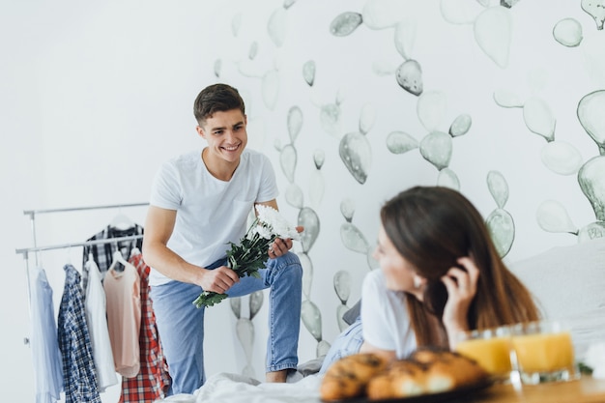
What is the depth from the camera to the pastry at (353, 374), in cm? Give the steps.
Edge pixels: (371, 353), (326, 401)
Actual size parallel to the image plane: about 8.2 cm
Size in pixels = sqrt((371 - 326)^2 + (401 - 353)^2) = 66 px
Focal length: about 800 px
Distance from the camera = focal length * actual size / size in pixels = 800 * 8.2 / 66 = 99.4 cm
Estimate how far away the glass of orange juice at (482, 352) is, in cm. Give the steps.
Edge pixels: (453, 348), (512, 348)
Actual size parallel to the image plane: about 7.8 cm
Size in pixels = 512 - 453 = 59 px
Distance from the camera = focal length * actual size / size in pixels = 800 * 7.8 / 59 = 105.8 cm
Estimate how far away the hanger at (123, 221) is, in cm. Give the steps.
Edge pixels: (109, 224), (135, 224)
Actual size parallel to the image plane: about 12.4 cm
Size in pixels = 135 - 109 = 26 px
Distance from the camera = focal length * actual size / size in pixels = 800 * 12.4 / 26 = 381.5 cm
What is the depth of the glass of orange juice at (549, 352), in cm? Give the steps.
Edge pixels: (537, 321), (550, 381)
Actual size parallel to the image plane: about 8.0 cm
Size in pixels = sqrt((550 - 537)^2 + (381 - 321)^2) = 61 px
Distance from the camera = focal length * actual size / size in pixels = 800 * 8.0 / 61 = 104.9 cm
